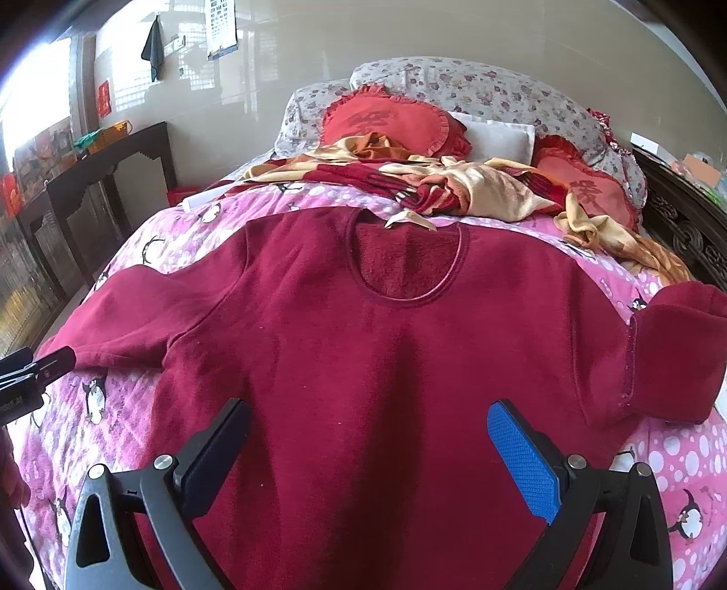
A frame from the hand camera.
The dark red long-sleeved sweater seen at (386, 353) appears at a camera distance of 20.0 cm.
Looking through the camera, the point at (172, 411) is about 16.8 cm away.
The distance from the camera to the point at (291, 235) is 25.4 cm.
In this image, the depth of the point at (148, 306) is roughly 21.7 cm.
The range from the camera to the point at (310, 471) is 15.3 cm.
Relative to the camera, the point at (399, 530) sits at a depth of 12.9 cm.
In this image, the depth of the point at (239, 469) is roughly 15.2 cm.
